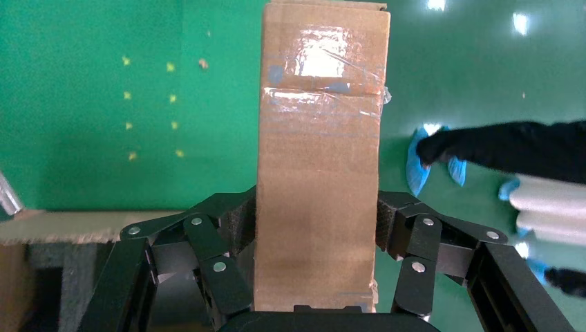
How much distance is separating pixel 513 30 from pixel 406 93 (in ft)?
1.163

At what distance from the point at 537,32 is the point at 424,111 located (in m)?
0.400

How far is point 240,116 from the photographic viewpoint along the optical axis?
0.551 metres

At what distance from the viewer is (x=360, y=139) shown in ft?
0.408

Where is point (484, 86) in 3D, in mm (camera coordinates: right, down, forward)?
(460, -202, 727)

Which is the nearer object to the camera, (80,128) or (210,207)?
(210,207)

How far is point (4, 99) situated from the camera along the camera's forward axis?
455 mm

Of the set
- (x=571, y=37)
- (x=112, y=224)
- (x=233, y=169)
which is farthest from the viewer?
(x=571, y=37)

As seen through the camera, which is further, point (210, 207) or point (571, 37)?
point (571, 37)

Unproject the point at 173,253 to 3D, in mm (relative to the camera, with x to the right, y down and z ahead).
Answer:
(-41, 28, 101)

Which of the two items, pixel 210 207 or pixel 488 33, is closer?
pixel 210 207

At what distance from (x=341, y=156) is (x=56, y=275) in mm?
499

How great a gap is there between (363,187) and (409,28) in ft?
2.193

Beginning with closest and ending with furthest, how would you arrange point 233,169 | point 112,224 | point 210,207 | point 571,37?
1. point 210,207
2. point 112,224
3. point 233,169
4. point 571,37

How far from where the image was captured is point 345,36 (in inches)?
4.69

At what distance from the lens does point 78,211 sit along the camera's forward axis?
18.67 inches

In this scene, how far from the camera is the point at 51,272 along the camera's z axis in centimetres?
42.7

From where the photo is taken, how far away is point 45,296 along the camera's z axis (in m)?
0.427

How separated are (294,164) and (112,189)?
483 millimetres

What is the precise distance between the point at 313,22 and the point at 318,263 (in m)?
0.099

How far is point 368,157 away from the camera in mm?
126

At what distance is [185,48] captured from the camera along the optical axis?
0.522 metres

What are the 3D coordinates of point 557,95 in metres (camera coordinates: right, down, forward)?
(0.695, -0.197, 0.791)
